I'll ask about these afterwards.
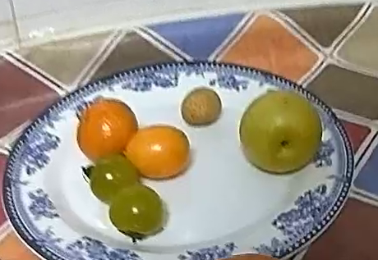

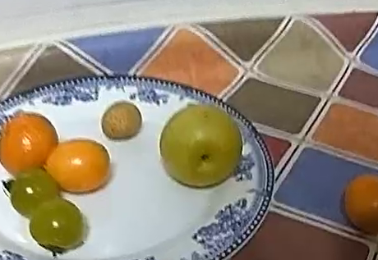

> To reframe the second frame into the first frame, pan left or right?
left
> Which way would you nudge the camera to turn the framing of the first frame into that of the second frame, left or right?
right
